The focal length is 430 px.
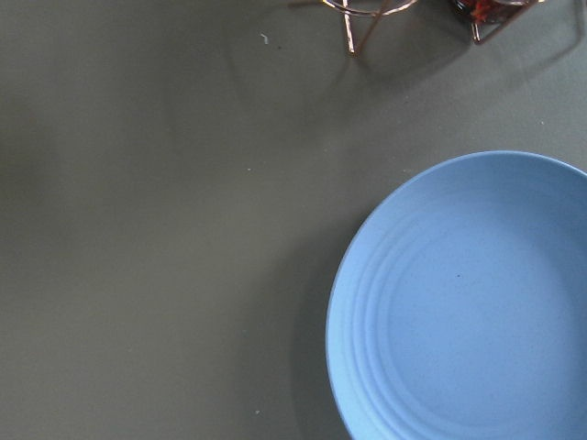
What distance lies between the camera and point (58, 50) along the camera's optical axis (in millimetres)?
271

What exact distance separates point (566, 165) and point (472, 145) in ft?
0.189

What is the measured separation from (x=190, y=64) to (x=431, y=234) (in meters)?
0.195

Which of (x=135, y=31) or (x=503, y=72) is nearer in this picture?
(x=135, y=31)

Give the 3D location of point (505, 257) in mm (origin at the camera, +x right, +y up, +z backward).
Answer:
(145, -24, -292)

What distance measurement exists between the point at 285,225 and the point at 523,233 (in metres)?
0.164

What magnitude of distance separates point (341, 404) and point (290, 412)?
4.2cm

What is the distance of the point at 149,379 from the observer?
0.268 metres

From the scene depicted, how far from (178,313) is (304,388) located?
0.094 metres

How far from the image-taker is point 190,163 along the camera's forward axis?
275 millimetres

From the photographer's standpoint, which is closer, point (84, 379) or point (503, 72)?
point (84, 379)

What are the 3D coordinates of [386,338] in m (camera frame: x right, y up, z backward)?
(0.060, -0.076, -0.278)

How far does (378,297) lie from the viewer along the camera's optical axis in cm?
27.6

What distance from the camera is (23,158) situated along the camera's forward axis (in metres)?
0.267

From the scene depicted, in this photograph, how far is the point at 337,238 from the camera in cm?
28.3

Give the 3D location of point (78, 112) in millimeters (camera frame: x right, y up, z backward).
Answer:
(-137, 70, -270)

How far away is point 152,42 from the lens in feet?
0.906

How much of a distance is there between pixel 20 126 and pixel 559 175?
34.5 centimetres

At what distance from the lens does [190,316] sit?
0.272 meters

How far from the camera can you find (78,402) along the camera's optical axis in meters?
0.264

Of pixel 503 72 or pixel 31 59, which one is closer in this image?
pixel 31 59
